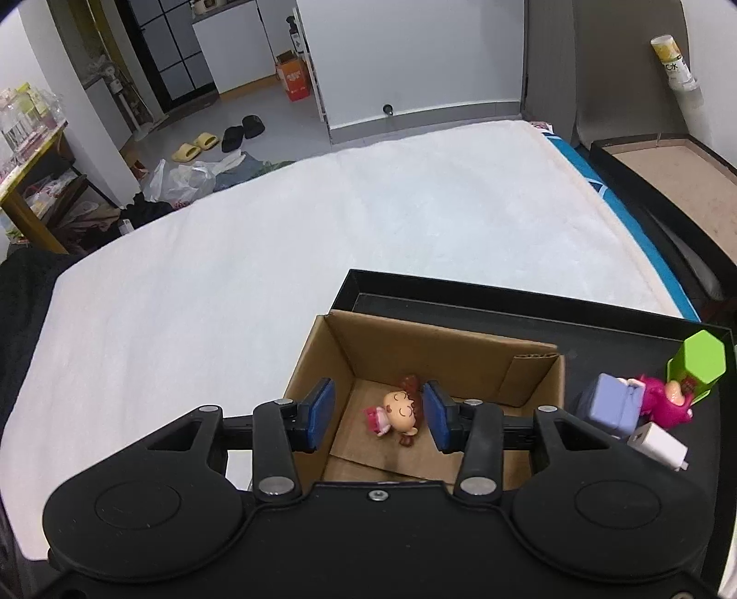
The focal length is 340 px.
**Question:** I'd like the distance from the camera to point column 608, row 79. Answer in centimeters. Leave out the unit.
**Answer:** 45.5

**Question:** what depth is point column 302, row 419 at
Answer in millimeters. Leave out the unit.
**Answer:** 99

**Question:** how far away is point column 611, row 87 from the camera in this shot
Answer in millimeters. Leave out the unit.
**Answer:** 464

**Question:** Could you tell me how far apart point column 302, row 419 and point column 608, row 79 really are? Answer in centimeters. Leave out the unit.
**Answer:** 77.5

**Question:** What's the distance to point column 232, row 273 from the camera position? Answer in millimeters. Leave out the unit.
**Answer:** 403

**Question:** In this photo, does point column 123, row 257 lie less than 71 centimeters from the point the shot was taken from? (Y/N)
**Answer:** Y

